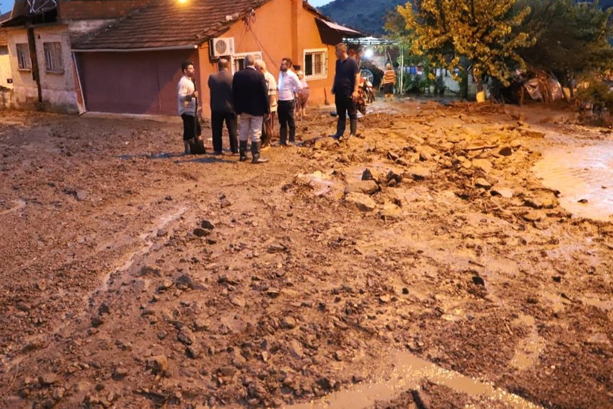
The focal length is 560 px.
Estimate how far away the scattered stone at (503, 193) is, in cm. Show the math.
Opposite edges: (491, 189), (513, 195)
Real size ≈ 31.2 cm
Apparent size = √((513 − 491)² + (195 − 189)²) = 23 px
Distance = focal length × real size ÷ apparent size = 560 × 31.2 ÷ 23 = 759.7 cm
